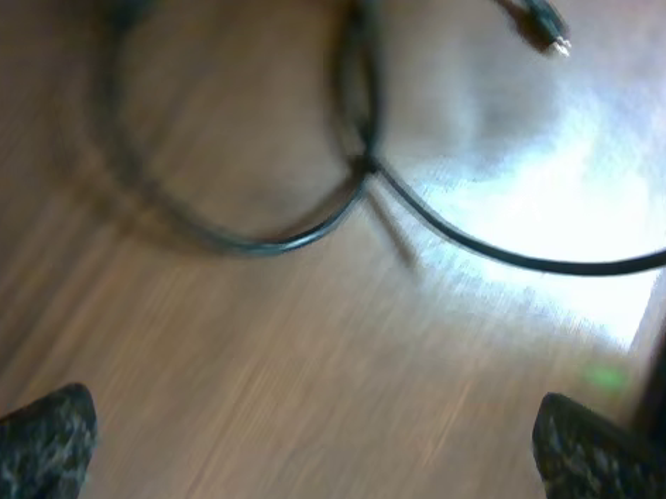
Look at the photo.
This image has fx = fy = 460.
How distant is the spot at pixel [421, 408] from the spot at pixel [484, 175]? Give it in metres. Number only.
0.126
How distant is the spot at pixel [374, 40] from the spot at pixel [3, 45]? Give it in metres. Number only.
0.151
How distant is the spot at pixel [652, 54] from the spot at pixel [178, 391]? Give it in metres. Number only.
0.334
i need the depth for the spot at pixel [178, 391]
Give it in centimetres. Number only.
19.1
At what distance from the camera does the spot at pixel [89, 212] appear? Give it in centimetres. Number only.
17.5
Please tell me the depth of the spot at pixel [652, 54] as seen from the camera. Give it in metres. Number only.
0.286
